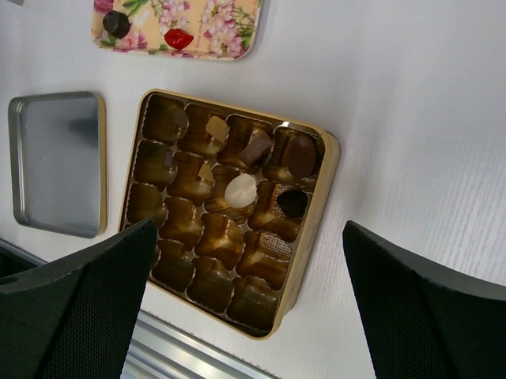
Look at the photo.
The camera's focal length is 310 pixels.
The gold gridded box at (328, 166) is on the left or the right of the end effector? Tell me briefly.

right

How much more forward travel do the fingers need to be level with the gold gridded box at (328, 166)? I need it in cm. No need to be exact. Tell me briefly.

8 cm or so.

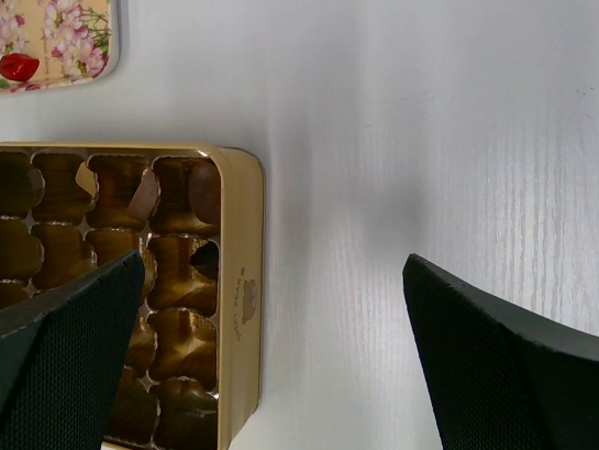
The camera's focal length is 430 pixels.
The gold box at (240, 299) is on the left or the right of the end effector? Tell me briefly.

left

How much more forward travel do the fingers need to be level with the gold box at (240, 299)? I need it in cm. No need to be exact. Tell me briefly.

3 cm or so.

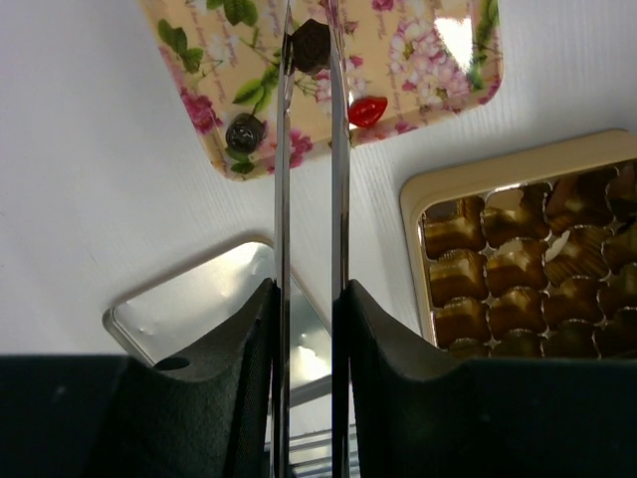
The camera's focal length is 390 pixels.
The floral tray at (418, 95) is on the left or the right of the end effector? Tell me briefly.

right

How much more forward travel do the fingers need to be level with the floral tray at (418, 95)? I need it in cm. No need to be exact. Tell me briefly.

18 cm or so.

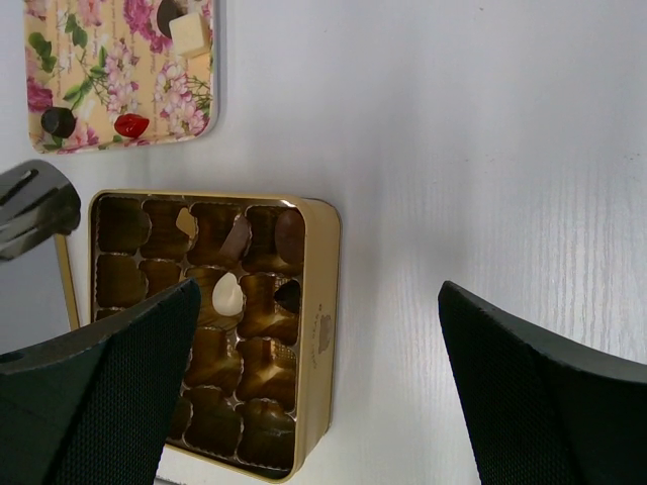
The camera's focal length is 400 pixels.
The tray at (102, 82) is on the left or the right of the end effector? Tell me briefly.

left

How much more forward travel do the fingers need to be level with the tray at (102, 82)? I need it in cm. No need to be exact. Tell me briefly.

25 cm or so.

